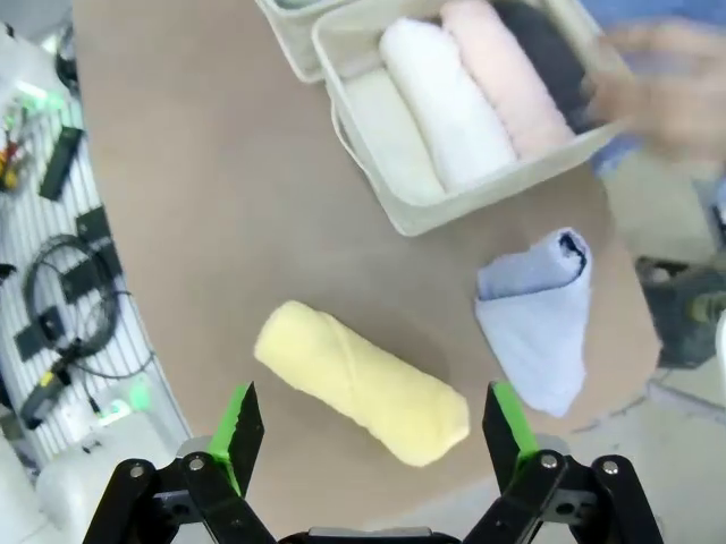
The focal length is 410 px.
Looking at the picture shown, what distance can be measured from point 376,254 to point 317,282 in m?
0.074

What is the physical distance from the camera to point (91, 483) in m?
0.401

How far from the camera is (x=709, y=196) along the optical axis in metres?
1.362

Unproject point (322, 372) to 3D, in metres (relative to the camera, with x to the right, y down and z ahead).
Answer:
(-0.039, 0.088, 0.387)

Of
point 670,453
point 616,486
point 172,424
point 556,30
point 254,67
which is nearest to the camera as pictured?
point 616,486

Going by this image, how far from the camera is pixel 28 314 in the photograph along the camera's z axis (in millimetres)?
603

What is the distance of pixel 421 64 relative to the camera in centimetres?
38.6

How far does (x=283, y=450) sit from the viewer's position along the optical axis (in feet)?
1.527

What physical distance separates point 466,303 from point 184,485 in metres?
0.405

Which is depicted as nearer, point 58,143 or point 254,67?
point 254,67

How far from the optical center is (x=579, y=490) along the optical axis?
83 millimetres

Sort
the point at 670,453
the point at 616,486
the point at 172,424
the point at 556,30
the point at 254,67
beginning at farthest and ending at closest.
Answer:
the point at 670,453, the point at 172,424, the point at 254,67, the point at 556,30, the point at 616,486

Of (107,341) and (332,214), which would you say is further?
(107,341)

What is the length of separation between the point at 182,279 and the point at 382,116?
312mm

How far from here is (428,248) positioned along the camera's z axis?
46.2 centimetres

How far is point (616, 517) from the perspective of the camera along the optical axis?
69mm

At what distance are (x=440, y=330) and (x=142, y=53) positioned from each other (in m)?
0.572

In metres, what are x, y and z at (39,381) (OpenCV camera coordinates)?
(-0.611, 0.189, 0.587)

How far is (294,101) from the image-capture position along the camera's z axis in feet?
1.548

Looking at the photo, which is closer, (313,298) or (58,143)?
(313,298)

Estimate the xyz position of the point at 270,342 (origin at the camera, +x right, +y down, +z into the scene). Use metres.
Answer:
(-0.090, 0.060, 0.387)

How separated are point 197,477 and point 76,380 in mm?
719

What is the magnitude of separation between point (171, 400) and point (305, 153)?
0.454 m
